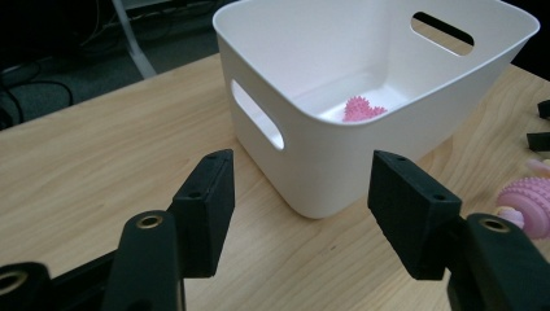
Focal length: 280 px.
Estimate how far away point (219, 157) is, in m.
0.10
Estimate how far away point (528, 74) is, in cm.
45.3
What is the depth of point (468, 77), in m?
0.21
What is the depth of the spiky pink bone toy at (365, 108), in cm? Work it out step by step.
Real span ≈ 4.7 cm
Edges: (345, 108), (385, 108)
Span in the image = 385 - 345 = 40 px
Distance from the camera = focal length · real span / span in the image = 280 · 4.7 / 40 = 32.9 cm
